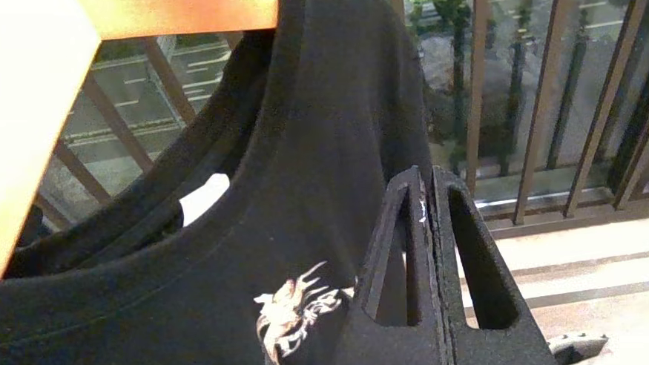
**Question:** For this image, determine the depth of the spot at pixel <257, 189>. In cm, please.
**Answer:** 29 centimeters

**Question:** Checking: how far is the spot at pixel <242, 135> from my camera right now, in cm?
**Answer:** 29 centimeters

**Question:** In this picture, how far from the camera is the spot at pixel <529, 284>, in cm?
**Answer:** 115 centimeters

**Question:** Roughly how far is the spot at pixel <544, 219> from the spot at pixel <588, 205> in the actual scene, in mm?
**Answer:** 125 millimeters

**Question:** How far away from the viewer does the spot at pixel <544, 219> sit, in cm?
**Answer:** 115 centimeters

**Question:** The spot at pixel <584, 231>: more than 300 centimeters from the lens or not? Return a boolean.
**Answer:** false

